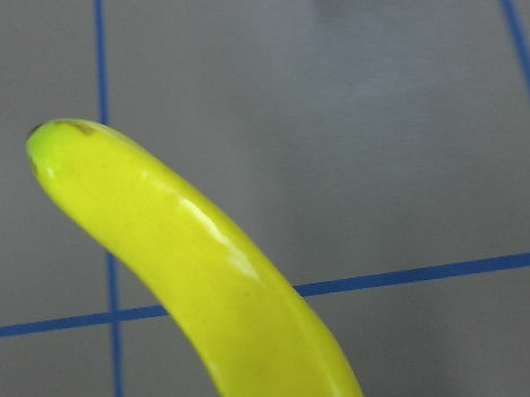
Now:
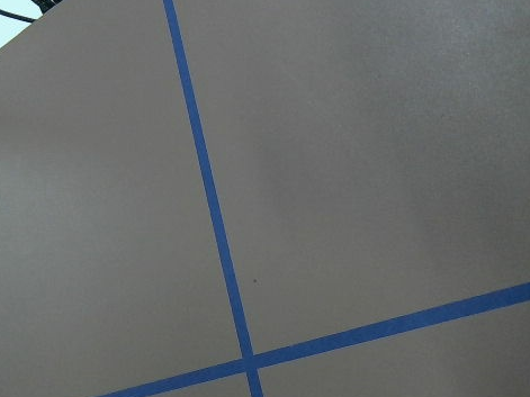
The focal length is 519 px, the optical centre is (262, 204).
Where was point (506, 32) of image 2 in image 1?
[255, 112]
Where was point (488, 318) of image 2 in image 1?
hidden
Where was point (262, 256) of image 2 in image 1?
[56, 231]
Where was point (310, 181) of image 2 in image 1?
hidden
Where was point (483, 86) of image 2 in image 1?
[233, 143]
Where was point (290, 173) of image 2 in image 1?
hidden
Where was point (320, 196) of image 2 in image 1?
hidden
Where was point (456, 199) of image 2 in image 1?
hidden
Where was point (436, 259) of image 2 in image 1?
hidden
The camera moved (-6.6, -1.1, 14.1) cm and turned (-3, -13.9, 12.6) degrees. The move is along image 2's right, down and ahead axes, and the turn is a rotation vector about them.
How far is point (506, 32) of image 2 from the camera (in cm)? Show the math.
Same point in image 1: (255, 112)
Lens distortion: small
With the camera's turn undone = (255, 112) rotated by (3, 13.9, -12.6) degrees = (359, 71)
Parallax in x = 359 − 506 = -147 px
Pixels from centre = 359 − 262 = 97 px
Depth = (focal length × move right − pixels from centre × move ahead) / parallax = (519 × (-6.6) − 97 × 14.1) / (-147) = (-3425.4 − 1367.7) / (-147) = -4793.1 / (-147) = 32.6 cm
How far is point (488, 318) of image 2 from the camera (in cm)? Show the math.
Same point in image 1: hidden, so can't triangulate
Depth ≈ 31.0 cm
